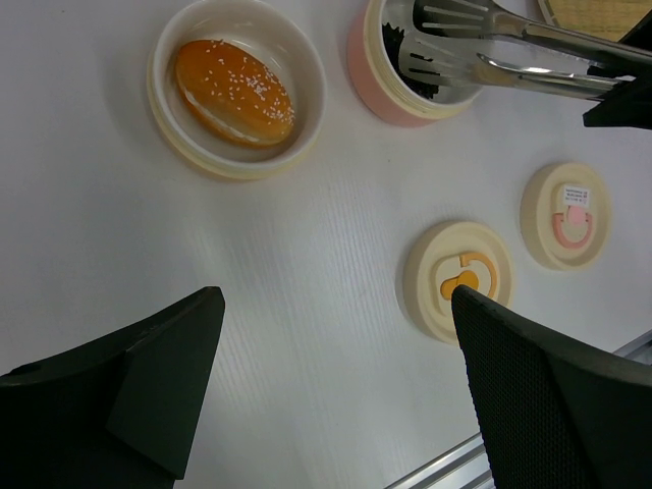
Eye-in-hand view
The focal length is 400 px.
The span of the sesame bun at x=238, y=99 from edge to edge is 0.054 meters.
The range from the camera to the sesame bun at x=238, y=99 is 0.242 meters.
